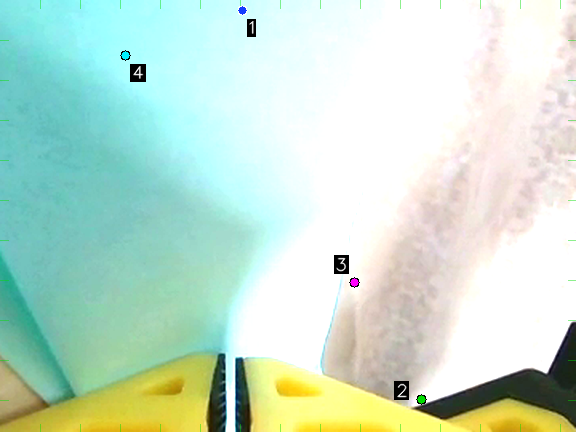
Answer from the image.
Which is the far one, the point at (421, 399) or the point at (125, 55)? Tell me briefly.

The point at (421, 399) is deeper.

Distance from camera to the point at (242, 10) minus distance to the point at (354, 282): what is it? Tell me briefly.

-0.060 meters, approximately.

